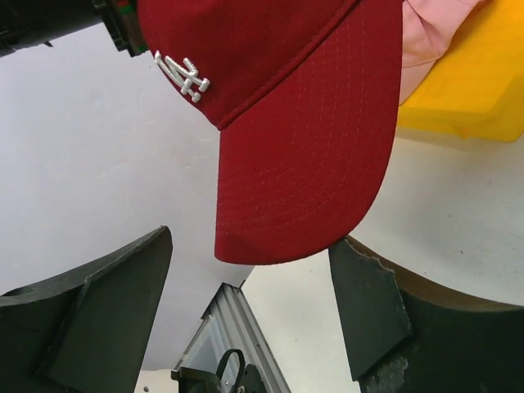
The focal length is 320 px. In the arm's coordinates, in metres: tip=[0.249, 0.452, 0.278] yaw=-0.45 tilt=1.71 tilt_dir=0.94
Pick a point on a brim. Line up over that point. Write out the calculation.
Brim: pixel (303, 172)
Going straight down, the gripper lands at: (516, 386)
Error right in the image ≈ 0.039 m (as if seen from straight overhead; perspective puts the point's pixel left of the landing spot)
Error up in the image ≈ 0.006 m
Image right, in the arm's axes = (cos(yaw), sin(yaw)) = (cos(-0.45), sin(-0.45)) = (0.900, -0.435)
Image up, in the arm's axes = (-sin(yaw), cos(yaw)) = (0.435, 0.900)
Move = error right × image right + error up × image up = 0.039 × (0.900, -0.435) + 0.006 × (0.435, 0.900) = (0.038, -0.012) m
Target = tip + move = (0.249, 0.452) + (0.038, -0.012) = (0.287, 0.440) m
Distance to move = √(0.038² + (-0.012)²) = 0.040 m
Lined up to begin with (within 0.02 m)? 0.040 ≥ 0.02, so no
